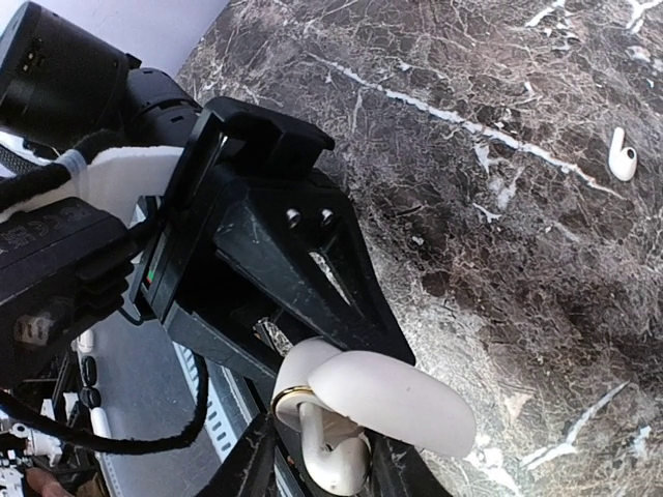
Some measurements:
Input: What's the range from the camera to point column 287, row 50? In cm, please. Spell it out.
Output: Thirty-two centimetres
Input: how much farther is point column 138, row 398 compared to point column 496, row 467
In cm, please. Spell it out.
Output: Twenty-four centimetres
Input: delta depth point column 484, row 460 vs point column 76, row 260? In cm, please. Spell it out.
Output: Ten centimetres
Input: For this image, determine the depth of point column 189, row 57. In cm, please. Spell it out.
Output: Forty-seven centimetres
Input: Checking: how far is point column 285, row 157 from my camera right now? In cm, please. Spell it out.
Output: Twelve centimetres
